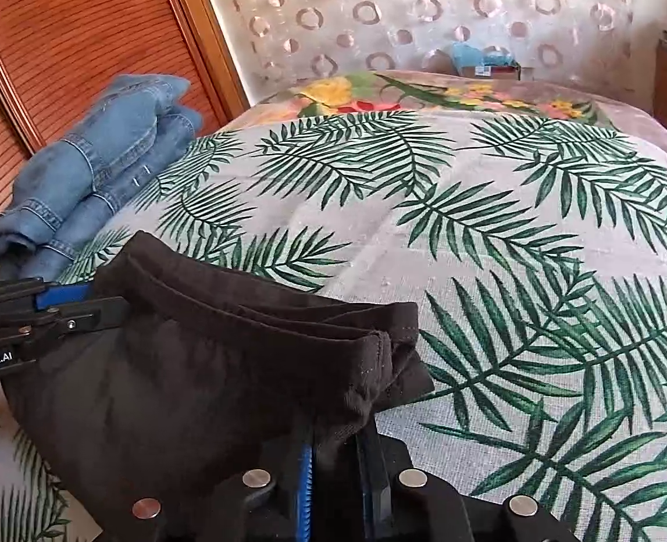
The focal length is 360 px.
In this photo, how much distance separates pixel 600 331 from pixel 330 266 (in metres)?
0.137

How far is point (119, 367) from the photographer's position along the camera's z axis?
0.156 m

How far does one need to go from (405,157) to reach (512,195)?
8.8 centimetres

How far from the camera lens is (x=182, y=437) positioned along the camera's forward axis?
12.7 cm

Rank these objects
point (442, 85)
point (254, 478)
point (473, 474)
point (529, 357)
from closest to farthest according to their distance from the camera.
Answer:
point (254, 478)
point (473, 474)
point (529, 357)
point (442, 85)

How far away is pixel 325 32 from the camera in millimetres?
1693

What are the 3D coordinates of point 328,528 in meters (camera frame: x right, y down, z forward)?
(-0.001, 0.074, 0.086)

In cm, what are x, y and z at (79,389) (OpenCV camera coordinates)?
(-13.2, 5.6, 14.7)

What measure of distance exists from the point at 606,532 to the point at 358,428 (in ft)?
0.316

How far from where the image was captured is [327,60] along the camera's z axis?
1.821 m

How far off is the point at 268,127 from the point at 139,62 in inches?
33.57

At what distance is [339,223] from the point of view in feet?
0.706

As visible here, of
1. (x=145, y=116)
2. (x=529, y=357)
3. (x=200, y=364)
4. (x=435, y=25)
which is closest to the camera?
(x=529, y=357)

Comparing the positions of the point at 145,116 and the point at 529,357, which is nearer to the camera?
the point at 529,357

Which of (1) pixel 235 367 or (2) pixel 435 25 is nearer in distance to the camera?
(1) pixel 235 367

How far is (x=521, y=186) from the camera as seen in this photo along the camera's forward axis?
8.22 inches

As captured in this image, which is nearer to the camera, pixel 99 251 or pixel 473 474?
pixel 473 474

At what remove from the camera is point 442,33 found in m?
1.500

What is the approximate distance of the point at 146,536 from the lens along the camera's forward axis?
49mm

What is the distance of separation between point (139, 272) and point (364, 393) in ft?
0.480

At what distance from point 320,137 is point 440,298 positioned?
0.218 metres

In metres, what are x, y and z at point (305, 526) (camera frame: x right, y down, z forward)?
(-0.006, 0.051, 0.060)

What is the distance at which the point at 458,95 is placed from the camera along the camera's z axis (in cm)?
101.2
